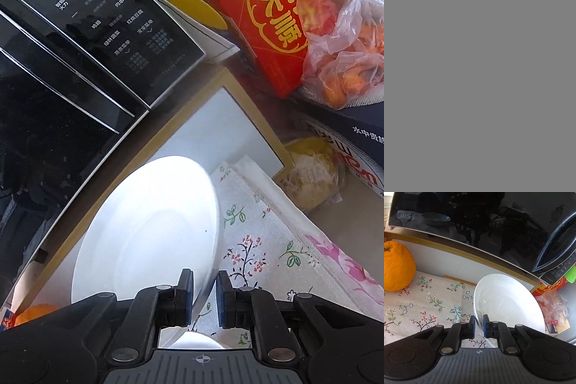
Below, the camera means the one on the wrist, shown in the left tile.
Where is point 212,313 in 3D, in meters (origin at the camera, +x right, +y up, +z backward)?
(0.018, -0.106, -0.219)

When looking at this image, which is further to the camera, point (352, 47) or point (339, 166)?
point (339, 166)

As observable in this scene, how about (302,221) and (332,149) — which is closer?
(302,221)

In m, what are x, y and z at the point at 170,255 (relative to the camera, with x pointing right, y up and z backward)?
(-0.014, -0.041, -0.172)

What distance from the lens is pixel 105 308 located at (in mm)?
77

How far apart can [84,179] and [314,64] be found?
359mm

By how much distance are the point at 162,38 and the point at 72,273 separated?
1.089ft

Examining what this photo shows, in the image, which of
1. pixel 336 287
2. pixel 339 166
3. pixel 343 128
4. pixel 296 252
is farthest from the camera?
pixel 339 166

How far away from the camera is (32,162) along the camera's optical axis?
237 millimetres

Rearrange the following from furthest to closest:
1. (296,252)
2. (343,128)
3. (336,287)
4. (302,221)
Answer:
(343,128) > (302,221) > (296,252) > (336,287)

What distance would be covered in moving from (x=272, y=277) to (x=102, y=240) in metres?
0.138

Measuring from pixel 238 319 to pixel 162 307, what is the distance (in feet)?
0.094

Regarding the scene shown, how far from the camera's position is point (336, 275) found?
0.534ft

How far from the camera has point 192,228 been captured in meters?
0.171

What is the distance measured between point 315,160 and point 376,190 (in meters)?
0.144

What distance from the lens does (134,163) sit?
31.5cm

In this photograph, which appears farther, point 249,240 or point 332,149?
point 332,149

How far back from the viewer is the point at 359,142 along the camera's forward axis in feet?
1.177

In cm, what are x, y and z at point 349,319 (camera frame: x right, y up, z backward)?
(4.8, -3.8, -6.5)

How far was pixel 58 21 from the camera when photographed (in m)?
0.173

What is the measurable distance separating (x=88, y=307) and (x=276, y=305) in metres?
0.062

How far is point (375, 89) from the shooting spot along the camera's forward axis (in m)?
0.310

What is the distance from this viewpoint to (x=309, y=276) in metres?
0.174
